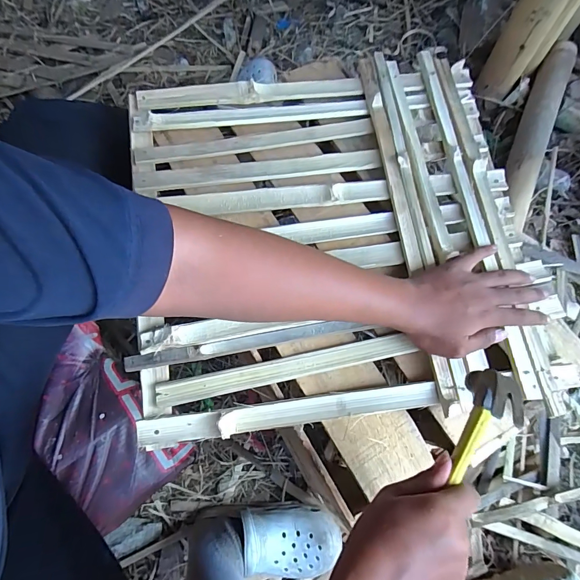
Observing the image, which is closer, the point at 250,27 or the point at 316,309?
the point at 316,309

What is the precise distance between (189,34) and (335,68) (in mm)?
660

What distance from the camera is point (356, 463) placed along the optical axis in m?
0.407

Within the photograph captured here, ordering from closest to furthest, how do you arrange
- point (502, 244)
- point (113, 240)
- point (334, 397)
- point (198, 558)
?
point (113, 240), point (334, 397), point (502, 244), point (198, 558)

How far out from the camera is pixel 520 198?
899 mm

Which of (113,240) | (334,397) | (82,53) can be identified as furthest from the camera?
(82,53)

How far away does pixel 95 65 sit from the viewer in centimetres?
93.6

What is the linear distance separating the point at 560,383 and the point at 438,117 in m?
0.389

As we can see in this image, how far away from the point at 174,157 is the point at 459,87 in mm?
437

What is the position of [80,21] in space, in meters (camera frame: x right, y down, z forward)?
(-0.595, -0.753, 1.064)

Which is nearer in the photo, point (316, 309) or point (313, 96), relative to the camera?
point (316, 309)

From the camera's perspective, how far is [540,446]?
739 millimetres

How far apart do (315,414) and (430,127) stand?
432 mm

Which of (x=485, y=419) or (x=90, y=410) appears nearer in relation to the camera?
(x=485, y=419)

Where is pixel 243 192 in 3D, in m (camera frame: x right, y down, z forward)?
(-0.066, -0.131, 0.511)

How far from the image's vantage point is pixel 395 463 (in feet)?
1.365

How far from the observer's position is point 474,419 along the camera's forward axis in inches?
12.95

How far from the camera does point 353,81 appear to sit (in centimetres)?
58.4

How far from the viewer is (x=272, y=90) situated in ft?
1.865

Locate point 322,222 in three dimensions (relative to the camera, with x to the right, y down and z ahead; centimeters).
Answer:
(4.0, -8.8, 50.5)

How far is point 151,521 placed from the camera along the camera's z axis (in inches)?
26.69

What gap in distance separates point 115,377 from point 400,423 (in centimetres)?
39.3

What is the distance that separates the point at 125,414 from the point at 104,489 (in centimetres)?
9.9
